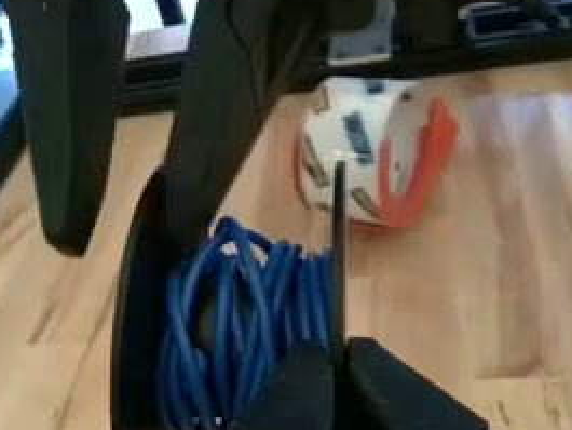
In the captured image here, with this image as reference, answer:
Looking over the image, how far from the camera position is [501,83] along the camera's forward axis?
546mm

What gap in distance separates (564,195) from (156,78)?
373 millimetres

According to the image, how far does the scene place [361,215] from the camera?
409 millimetres

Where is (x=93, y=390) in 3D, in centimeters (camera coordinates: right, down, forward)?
(-11.0, 10.0, 38.8)

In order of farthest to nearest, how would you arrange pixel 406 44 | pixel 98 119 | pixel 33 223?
pixel 406 44 > pixel 33 223 > pixel 98 119

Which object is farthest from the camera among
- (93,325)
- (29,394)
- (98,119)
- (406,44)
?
(406,44)

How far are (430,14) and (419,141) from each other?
16.8 cm

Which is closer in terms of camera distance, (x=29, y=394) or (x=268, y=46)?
(x=268, y=46)

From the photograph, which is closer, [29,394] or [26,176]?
[29,394]

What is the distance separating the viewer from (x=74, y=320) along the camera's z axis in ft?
1.43

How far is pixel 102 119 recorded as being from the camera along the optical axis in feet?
0.46

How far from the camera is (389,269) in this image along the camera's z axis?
0.42 m

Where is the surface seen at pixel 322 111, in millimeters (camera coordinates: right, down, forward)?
(20, -58, 399)

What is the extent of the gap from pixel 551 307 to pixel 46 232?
1.027 feet

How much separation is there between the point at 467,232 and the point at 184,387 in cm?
33.4

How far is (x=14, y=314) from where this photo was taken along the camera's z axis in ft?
1.48

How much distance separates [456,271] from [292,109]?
22.8cm

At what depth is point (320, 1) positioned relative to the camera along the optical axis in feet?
0.52

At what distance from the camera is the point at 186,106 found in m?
0.12

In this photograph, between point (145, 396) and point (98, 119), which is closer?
point (145, 396)

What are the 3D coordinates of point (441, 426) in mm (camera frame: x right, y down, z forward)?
(16, 23, 73)

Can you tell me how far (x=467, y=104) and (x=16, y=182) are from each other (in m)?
0.37

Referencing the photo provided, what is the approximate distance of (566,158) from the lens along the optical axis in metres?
0.46
